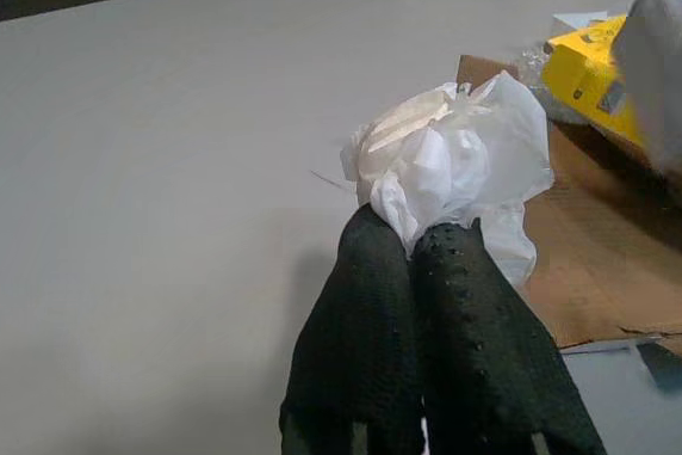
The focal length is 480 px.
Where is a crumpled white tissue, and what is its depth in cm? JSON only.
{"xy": [448, 147], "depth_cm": 9.5}
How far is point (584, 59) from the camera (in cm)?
27.1
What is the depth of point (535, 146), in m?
0.104
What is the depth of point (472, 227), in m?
0.088
